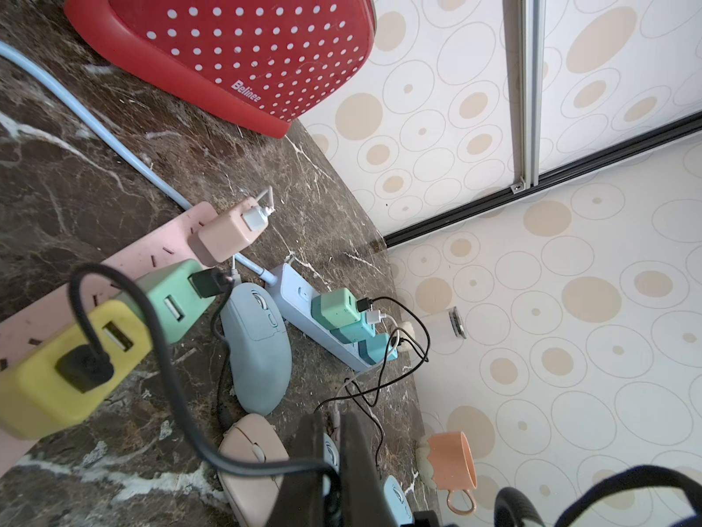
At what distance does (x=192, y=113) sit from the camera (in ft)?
0.97

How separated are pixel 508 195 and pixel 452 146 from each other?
0.26 meters

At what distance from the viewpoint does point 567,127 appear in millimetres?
752

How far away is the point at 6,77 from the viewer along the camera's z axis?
0.16 m

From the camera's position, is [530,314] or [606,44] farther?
[530,314]

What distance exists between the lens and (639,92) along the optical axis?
0.70 meters

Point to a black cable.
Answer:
(164,355)

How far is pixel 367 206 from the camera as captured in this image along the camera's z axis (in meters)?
0.89

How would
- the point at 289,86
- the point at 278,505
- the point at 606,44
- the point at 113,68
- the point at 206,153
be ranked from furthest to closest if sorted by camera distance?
the point at 606,44
the point at 289,86
the point at 206,153
the point at 113,68
the point at 278,505

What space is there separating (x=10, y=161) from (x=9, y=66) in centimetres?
6.1

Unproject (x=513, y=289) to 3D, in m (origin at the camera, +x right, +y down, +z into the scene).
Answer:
(0.424, 0.063, 0.814)

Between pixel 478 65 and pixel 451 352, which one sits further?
pixel 451 352

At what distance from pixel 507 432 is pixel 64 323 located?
0.83 metres

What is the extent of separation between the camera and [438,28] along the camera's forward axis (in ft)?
1.76

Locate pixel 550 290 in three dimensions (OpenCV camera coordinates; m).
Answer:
(0.493, 0.064, 0.776)

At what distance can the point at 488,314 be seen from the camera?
817 millimetres

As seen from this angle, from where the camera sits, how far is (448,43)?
56.0cm

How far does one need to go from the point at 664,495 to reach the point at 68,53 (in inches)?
39.65
